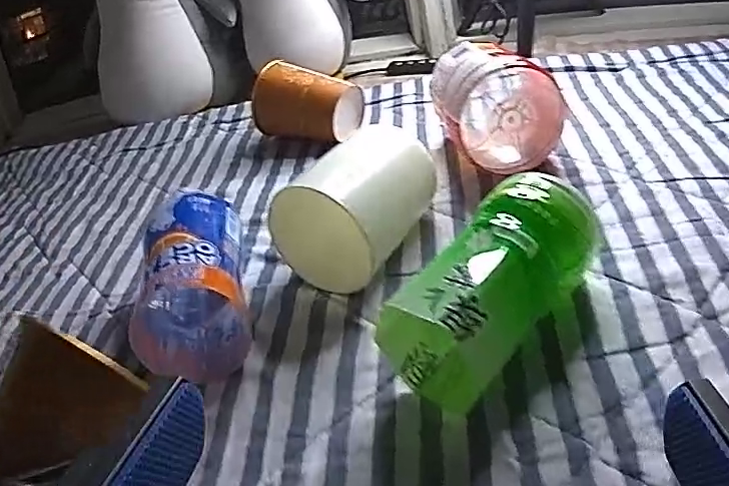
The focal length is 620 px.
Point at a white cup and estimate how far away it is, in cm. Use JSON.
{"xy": [353, 205], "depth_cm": 34.2}
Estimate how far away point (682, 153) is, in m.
0.45
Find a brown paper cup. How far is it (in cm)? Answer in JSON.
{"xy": [291, 101], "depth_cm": 53.5}
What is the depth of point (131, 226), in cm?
48.5
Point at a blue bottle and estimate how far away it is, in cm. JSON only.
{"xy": [191, 319], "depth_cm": 30.1}
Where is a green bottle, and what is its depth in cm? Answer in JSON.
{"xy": [459, 319], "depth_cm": 25.8}
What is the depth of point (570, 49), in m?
0.67
